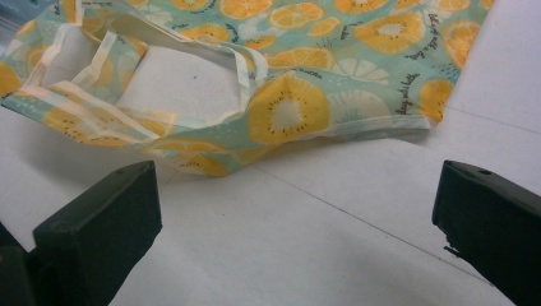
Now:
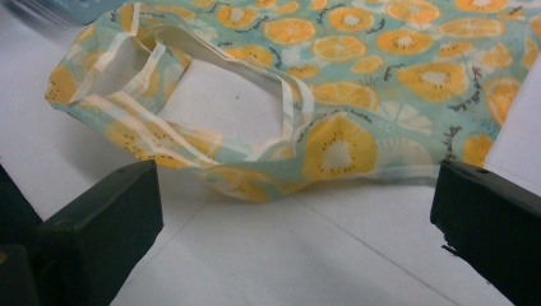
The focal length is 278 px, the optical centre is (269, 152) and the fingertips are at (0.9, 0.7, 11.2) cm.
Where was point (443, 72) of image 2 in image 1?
[399, 22]
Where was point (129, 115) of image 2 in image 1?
[70, 102]
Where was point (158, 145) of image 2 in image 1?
[104, 129]
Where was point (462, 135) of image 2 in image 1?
[419, 82]
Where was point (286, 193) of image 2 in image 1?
[245, 163]
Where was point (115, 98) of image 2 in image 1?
[56, 87]
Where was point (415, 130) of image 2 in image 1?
[369, 82]
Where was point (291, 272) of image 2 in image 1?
[253, 239]
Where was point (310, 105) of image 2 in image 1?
[264, 72]
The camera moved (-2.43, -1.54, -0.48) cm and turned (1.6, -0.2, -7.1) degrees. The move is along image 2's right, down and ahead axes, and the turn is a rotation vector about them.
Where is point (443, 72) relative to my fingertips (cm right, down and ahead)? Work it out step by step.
Match in image 1: (399, 22)
Lens distortion: small
Corrected for the turn = (399, 22) rotated by (-1.6, 0.2, 7.1) degrees = (413, 48)
Shift in x = 413 - 443 = -30 px
Pixels from centre = 413 - 269 = 144 px
Depth = (focal length * move right - pixels from centre * move ahead) / shift = (278 * (-2.43) - 144 * (-0.48)) / (-30) = (-675.54 - (-69.12)) / (-30) = -606.42 / (-30) = 20.2 cm
Right of the camera = (x - centre x) * depth / focal length = (443 - 269) * 20.2 / 278 = 12.6 cm
Down from the camera = (y - centre y) * depth / focal length = (72 - 152) * 20.2 / 278 = -5.8 cm
From the fingertips = (right, down, depth) - fingertips = (12.6, -5.8, 20.2) - (0.9, 0.7, 11.2) = (11.7, -6.5, 9.0) cm
Would closing now pinch that exact spot? no
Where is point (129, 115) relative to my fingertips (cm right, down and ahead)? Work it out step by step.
Match in image 1: (70, 102)
Lens distortion: small
Corrected for the turn = (70, 102) rotated by (-1.6, 0.2, 7.1) degrees = (80, 86)
Shift in x = 80 - 129 = -49 px
Pixels from centre = 80 - 269 = -189 px
Depth = (focal length * move right - pixels from centre * move ahead) / shift = (278 * (-2.43) - (-189) * (-0.48)) / (-49) = (-675.54 - 90.72) / (-49) = -766.26 / (-49) = 15.6 cm
Right of the camera = (x - centre x) * depth / focal length = (129 - 269) * 15.6 / 278 = -7.9 cm
Down from the camera = (y - centre y) * depth / focal length = (115 - 152) * 15.6 / 278 = -2.1 cm
From the fingertips = (right, down, depth) - fingertips = (-7.9, -2.1, 15.6) - (0.9, 0.7, 11.2) = (-8.8, -2.8, 4.4) cm
Would closing now pinch that exact spot? no
